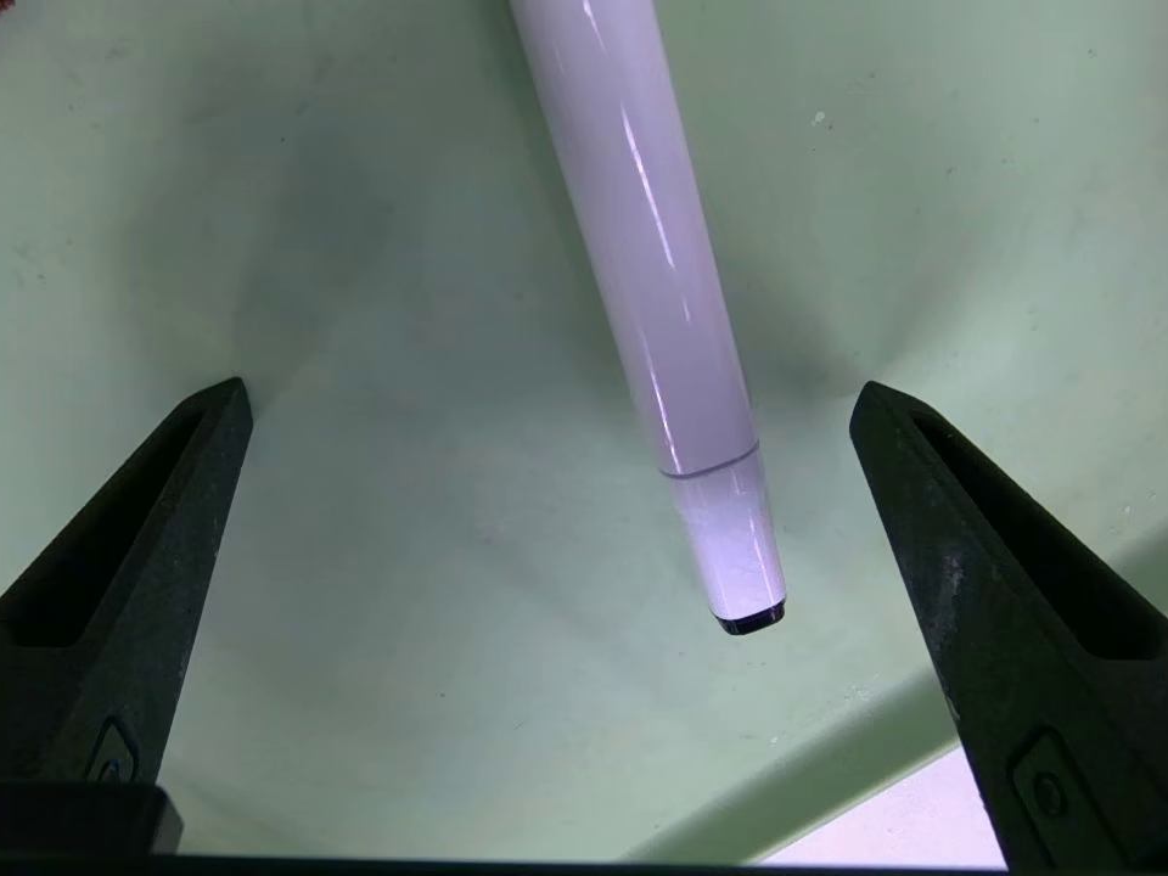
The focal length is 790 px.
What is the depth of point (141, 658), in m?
0.080
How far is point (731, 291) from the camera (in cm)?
11.5
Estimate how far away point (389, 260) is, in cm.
11.1
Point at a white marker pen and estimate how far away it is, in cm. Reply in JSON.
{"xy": [590, 38], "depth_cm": 8.6}
